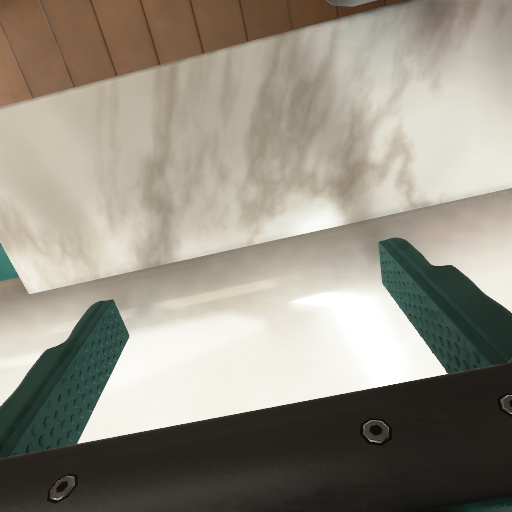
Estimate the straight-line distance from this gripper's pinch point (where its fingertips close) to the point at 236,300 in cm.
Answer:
1.8

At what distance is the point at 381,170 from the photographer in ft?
0.531

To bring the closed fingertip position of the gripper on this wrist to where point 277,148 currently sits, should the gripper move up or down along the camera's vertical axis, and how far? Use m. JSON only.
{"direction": "up", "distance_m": 0.061}

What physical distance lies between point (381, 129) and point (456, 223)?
5.5cm

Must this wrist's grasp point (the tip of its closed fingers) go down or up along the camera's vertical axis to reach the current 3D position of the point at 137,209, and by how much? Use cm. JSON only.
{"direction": "up", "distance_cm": 3.6}

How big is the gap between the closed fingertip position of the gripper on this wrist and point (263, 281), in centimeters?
1.6

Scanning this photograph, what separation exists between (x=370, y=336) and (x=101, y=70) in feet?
3.476

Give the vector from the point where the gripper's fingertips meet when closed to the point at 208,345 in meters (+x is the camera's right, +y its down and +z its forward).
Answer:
(-0.019, 0.029, 0.022)

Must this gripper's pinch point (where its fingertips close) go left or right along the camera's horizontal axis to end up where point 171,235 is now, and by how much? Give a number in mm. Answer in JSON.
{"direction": "left", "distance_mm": 37}

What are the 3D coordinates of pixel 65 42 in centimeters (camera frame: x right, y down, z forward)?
(-49.3, -55.3, 93.4)

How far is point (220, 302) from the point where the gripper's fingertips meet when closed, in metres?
0.022

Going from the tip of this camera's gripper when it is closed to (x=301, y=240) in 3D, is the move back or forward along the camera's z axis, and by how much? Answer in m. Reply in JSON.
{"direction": "forward", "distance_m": 0.019}

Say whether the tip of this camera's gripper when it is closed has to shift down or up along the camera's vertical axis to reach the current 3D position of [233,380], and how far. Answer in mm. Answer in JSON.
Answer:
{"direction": "down", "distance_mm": 49}

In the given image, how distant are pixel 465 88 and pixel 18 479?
7.39 inches

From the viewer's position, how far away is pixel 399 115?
15.3cm

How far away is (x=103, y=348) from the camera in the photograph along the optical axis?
0.136m

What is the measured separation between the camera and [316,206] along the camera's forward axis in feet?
0.551

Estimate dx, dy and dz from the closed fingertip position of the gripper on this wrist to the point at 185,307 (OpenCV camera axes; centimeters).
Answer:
(-3.0, 1.0, 1.8)

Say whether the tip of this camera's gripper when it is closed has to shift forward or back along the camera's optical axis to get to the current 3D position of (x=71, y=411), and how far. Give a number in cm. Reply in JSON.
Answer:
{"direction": "back", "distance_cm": 4.2}

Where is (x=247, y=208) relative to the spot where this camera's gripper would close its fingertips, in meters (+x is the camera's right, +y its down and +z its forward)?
(0.000, -0.037, 0.016)
